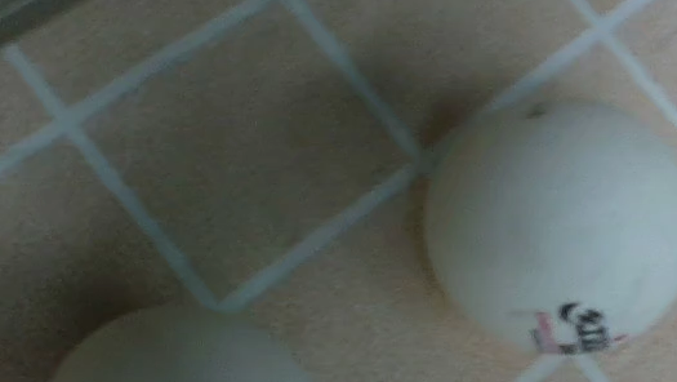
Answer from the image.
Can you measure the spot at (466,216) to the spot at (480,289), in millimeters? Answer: 11 millimeters
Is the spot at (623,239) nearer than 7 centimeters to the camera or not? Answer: no
